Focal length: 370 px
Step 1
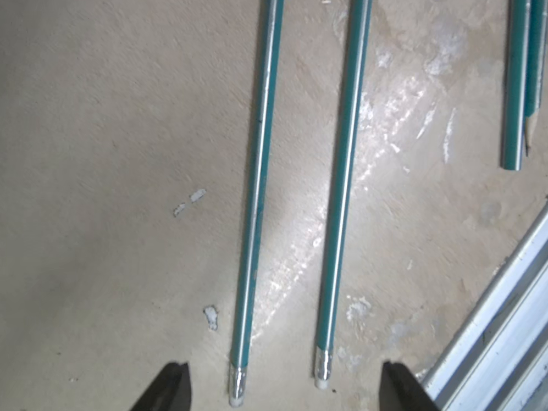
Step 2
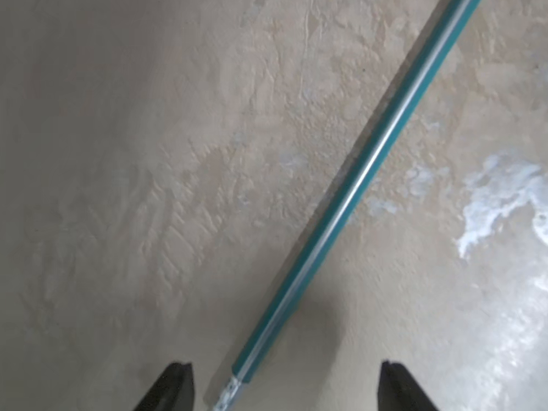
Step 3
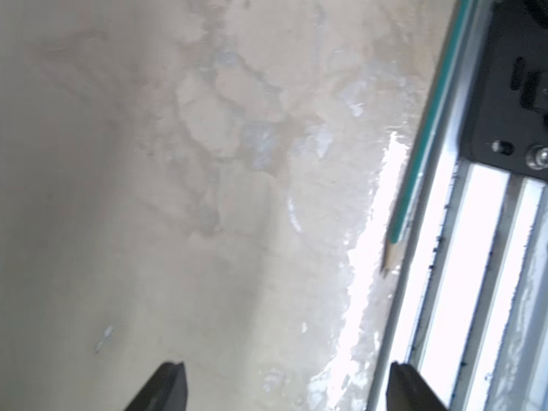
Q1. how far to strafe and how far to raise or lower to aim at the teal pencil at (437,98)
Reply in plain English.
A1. That's 7.3 centimetres to the right and 3.6 centimetres up.

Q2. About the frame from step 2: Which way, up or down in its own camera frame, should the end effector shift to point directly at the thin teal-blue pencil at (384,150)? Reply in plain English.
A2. Up, in the camera frame.

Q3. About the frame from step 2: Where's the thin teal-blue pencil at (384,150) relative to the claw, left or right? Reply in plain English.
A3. Right, that's it.

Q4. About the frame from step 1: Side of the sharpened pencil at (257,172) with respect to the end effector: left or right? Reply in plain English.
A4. Should be left.

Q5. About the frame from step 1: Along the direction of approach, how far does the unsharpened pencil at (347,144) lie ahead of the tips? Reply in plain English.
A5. Roughly 7.9 centimetres.

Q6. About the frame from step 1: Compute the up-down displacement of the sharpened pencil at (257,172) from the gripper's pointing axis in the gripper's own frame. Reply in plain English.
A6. It's 2.2 centimetres up.

